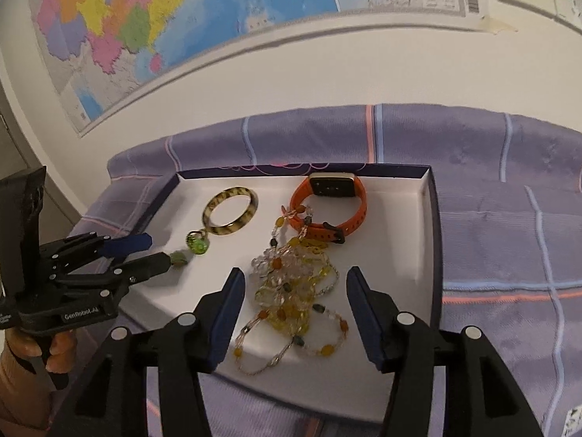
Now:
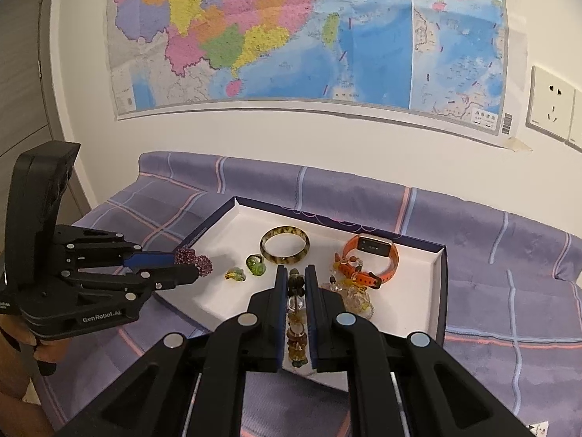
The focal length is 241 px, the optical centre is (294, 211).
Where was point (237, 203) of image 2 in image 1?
[182, 179]
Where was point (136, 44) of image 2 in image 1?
[70, 62]
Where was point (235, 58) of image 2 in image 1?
[147, 35]
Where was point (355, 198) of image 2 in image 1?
[309, 134]
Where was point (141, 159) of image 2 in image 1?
[109, 166]
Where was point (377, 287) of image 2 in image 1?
[341, 240]
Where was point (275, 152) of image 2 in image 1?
[214, 112]
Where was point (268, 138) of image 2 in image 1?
[203, 100]
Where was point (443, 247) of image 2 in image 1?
[428, 169]
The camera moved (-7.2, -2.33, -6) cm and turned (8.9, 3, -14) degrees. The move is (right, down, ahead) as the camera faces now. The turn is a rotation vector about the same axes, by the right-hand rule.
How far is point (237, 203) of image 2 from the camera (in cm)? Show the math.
Match in image 1: (182, 179)
Lens distortion: too large to triangulate
Estimated depth ≈ 35.7 cm
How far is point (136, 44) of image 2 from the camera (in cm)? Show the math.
Match in image 1: (70, 62)
Lens distortion: too large to triangulate
Estimated depth ≈ 38.7 cm
